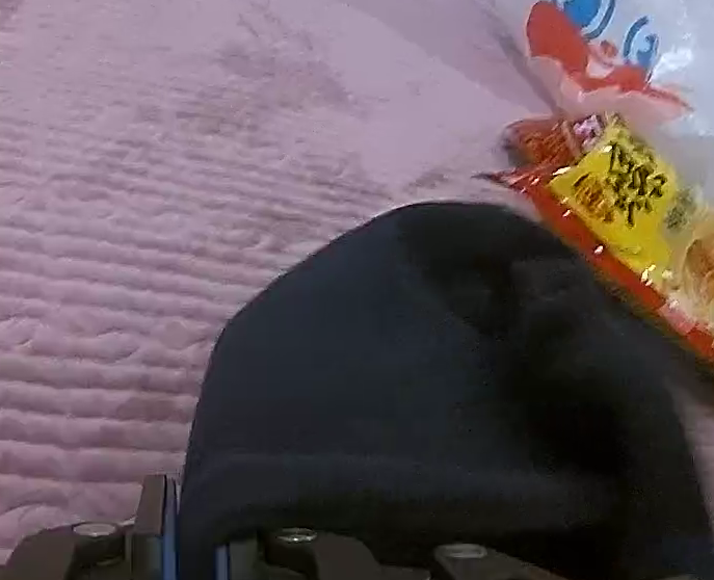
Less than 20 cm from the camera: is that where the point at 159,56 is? no
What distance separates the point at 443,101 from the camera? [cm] 53.8 cm
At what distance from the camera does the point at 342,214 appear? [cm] 35.5 cm
